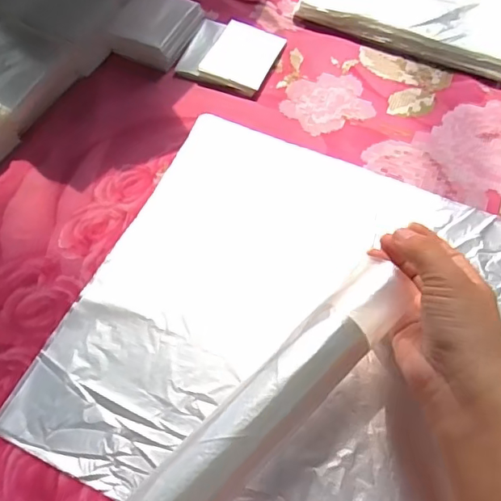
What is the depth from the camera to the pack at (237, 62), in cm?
49.4
